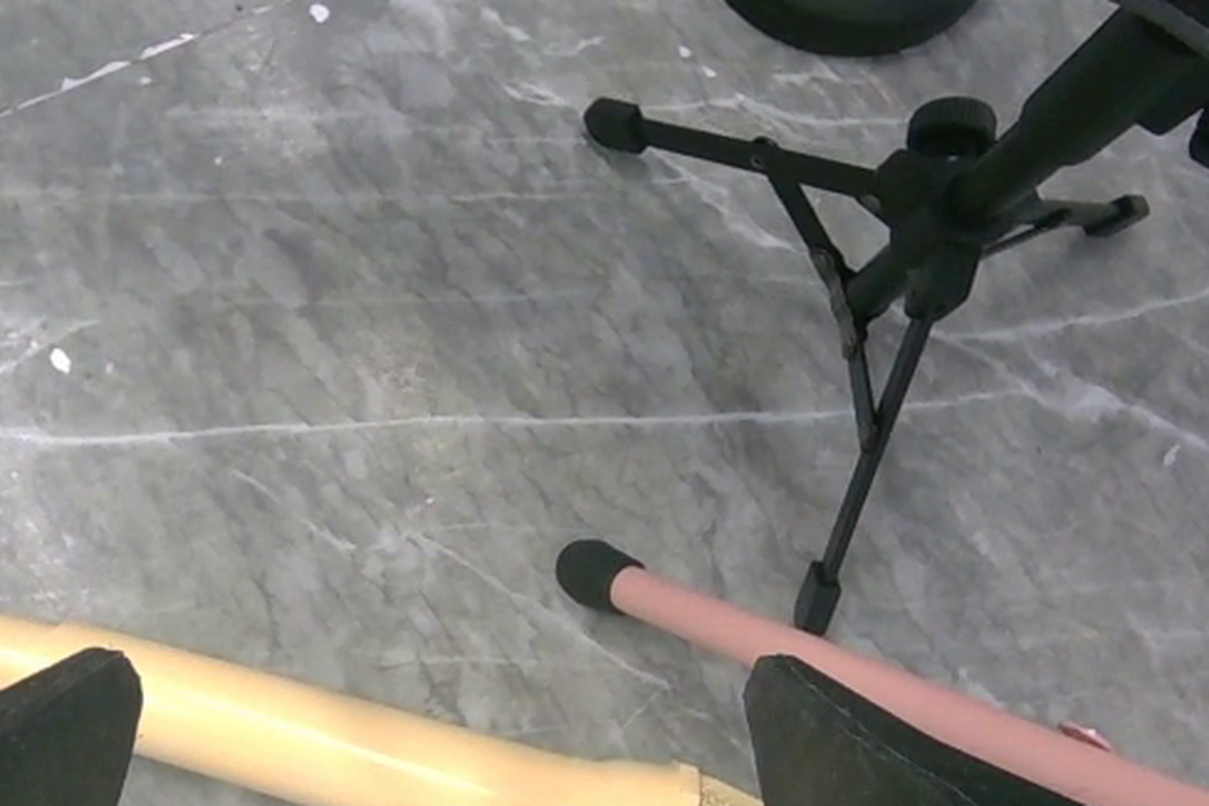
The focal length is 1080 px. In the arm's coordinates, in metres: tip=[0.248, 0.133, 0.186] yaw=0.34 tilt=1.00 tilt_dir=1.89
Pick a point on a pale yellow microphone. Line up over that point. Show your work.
Pale yellow microphone: pixel (396, 775)
Spot straight below the gripper: (438, 683)
Gap right in the image: about -0.011 m
Gap up in the image: about -0.025 m
Image right, in the arm's axes = (cos(yaw), sin(yaw)) = (cos(0.34), sin(0.34)) = (0.943, 0.333)
Image up, in the arm's axes = (-sin(yaw), cos(yaw)) = (-0.333, 0.943)
Move = gap right * image right + gap up * image up = -0.011 * (0.943, 0.333) + (-0.025) * (-0.333, 0.943) = (-0.002, -0.027) m
Goal = tip + move = (0.248, 0.133) + (-0.002, -0.027) = (0.246, 0.106) m
Length of the move = sqrt((-0.002)^2 + (-0.027)^2) = 0.027 m
Lined up to begin with (within 0.02 m)? 0.027 >= 0.02, so no
